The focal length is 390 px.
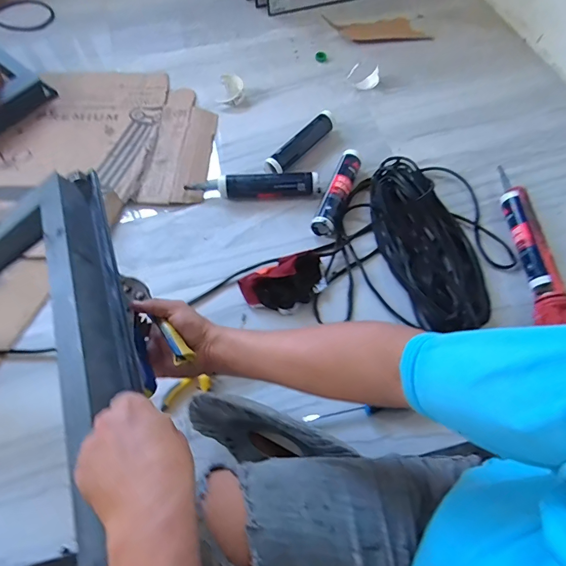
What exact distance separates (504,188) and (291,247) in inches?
18.98

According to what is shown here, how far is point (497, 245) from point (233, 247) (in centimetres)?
53.5

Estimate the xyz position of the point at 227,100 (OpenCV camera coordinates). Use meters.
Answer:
(-0.142, -0.466, 0.987)

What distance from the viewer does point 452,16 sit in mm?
1142

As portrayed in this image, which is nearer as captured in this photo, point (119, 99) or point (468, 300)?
point (468, 300)

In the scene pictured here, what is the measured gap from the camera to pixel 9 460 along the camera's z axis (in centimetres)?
60.9

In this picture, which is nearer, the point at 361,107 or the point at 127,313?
the point at 127,313

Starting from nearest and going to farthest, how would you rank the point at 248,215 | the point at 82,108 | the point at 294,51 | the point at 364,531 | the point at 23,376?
1. the point at 364,531
2. the point at 23,376
3. the point at 248,215
4. the point at 82,108
5. the point at 294,51

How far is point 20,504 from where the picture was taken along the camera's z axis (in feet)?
1.900

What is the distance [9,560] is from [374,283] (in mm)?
716

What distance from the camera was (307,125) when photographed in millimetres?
893

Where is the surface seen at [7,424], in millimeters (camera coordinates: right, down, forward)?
(-451, 232, 633)

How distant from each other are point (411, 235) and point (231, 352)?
0.490 m

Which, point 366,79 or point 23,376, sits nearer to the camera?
point 23,376

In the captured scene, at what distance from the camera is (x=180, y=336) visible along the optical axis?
0.465 metres

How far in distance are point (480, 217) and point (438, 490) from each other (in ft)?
1.922

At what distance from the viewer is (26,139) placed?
92.8 centimetres

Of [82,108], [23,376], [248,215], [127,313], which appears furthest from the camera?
[82,108]

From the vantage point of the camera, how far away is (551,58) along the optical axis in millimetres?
1104

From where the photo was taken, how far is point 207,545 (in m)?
0.327

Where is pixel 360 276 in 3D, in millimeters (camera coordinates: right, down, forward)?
(151, -12, 751)

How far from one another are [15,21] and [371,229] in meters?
1.253

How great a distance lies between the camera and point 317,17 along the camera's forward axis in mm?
1137
